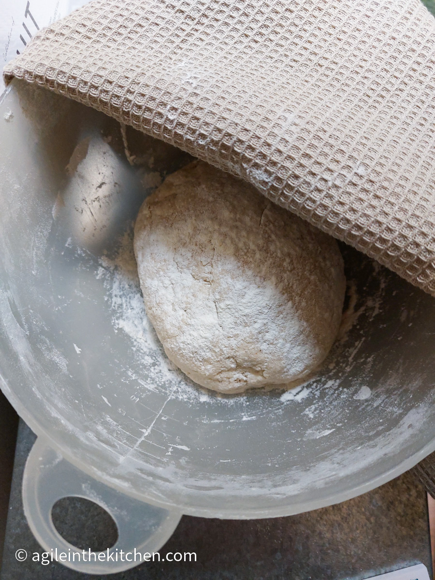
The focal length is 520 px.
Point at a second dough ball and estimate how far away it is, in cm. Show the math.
Position in the image: (237, 281)
Endpoints: (160, 187), (308, 371)
Size in pixels = sqrt((308 - 160)^2 + (371 - 187)^2) = 236 px
Physical size ≈ 15.6 cm
Distance = focal length * physical size / size in pixels = 520 * 15.6 / 236 = 34.4 cm
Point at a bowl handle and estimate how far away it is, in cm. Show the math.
Position in the image: (118, 504)
Endpoints: (23, 478), (163, 555)
Size in pixels = sqrt((163 - 23)^2 + (555 - 478)^2) = 160 px
Physical size ≈ 10.0 cm
Distance = focal length * physical size / size in pixels = 520 * 10.0 / 160 = 32.5 cm
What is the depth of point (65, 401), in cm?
32.3
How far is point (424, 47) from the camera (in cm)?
28.7
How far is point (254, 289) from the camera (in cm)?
33.3
